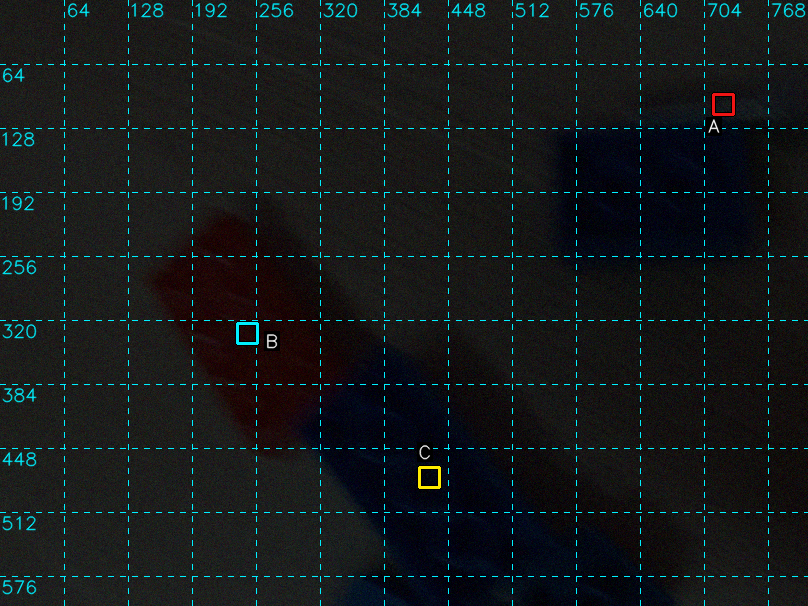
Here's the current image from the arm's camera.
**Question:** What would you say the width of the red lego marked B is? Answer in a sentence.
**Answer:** The red lego marked B measures 3.4 centimetres across.

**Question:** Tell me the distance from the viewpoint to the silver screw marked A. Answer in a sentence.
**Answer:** Relative to the camera, the silver screw marked A sits at a depth of 19.8 centimetres.

